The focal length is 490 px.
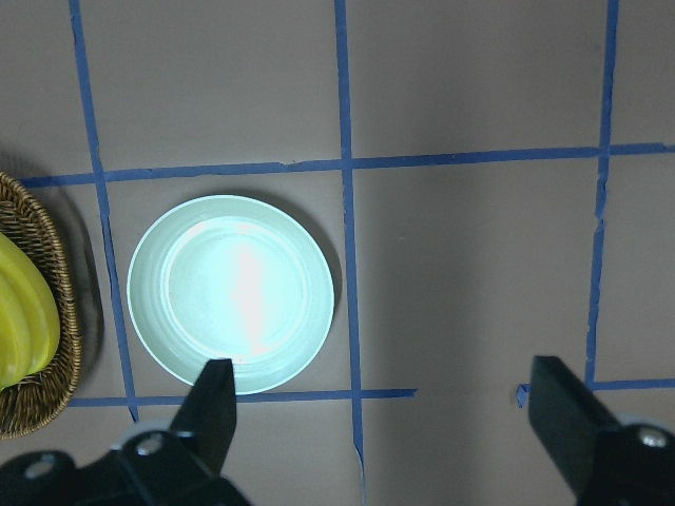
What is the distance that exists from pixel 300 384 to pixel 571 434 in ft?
1.37

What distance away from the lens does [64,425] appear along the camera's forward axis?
1.734 ft

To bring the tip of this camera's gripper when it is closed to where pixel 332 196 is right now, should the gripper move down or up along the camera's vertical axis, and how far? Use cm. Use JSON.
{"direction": "up", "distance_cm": 9.0}

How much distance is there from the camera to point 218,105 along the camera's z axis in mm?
453

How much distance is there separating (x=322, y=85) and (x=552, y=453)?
1.257ft

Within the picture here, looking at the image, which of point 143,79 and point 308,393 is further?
point 308,393

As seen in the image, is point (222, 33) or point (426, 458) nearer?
point (222, 33)

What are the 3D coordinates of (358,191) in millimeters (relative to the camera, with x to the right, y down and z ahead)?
(12, -56, 466)

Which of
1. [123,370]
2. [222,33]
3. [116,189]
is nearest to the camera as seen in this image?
[222,33]

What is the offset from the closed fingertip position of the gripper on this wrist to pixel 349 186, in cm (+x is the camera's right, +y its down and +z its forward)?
(-0.8, -10.0, 30.6)

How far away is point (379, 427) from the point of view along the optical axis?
0.52m

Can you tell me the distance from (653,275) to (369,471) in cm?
35.1

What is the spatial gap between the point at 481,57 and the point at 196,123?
265 mm

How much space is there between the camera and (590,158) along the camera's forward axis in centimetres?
45.5

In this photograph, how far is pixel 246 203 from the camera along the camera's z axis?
0.45 meters

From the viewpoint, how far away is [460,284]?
0.48 m

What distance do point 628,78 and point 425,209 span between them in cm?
21.3

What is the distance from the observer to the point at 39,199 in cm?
47.5

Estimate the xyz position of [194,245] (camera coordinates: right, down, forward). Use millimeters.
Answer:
(-145, -6, 474)

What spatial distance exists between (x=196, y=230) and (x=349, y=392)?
0.23 meters

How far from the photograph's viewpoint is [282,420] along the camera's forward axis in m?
0.52

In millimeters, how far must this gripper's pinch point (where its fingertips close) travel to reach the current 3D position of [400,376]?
362

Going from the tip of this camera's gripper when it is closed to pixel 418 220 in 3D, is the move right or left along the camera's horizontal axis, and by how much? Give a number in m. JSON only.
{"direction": "right", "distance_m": 0.058}

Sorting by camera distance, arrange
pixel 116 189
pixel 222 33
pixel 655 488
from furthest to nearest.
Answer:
1. pixel 116 189
2. pixel 222 33
3. pixel 655 488

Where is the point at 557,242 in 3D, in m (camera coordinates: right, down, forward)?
(0.203, -0.008, 0.473)

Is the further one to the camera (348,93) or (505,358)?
(505,358)

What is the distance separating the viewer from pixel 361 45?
1.438 ft
